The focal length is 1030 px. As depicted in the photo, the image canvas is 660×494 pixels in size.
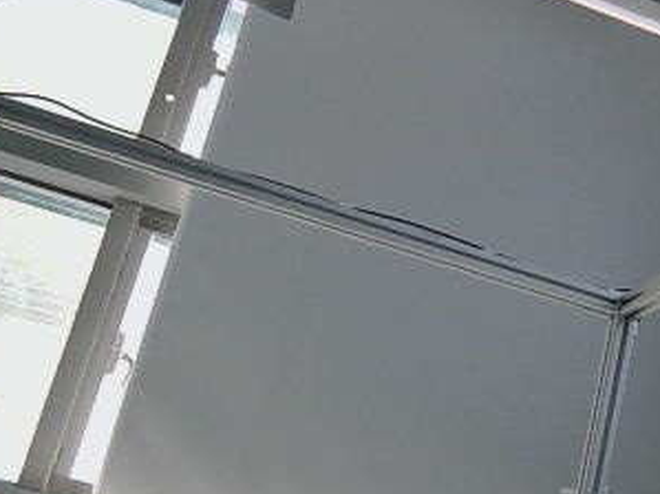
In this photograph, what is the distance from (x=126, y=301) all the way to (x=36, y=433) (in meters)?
0.401

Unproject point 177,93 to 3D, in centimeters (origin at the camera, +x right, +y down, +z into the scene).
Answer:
(-41.0, -41.4, 289.6)

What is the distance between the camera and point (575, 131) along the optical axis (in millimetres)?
2867

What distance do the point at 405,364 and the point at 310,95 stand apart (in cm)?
76.6

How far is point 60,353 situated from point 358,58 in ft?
3.611

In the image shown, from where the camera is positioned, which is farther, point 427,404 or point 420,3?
point 420,3

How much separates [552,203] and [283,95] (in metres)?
0.784

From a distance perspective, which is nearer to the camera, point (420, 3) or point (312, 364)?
point (312, 364)

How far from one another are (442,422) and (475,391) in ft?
0.389

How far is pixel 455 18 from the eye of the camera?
2.891m

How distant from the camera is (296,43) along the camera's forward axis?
2808 millimetres

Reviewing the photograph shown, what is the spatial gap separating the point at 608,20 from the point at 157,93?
1291 millimetres

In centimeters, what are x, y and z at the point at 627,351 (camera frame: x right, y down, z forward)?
(41.4, 14.5, 139.0)

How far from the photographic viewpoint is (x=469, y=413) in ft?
8.381

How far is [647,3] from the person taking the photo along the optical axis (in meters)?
2.840

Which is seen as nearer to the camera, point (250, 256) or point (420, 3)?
point (250, 256)

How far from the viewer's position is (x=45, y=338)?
2.684 meters

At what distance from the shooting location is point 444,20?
288.4cm

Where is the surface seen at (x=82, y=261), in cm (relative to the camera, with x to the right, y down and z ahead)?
(-64.0, 4.1, 275.5)

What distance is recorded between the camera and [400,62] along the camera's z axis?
2836mm

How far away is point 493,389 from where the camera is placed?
257.9 centimetres
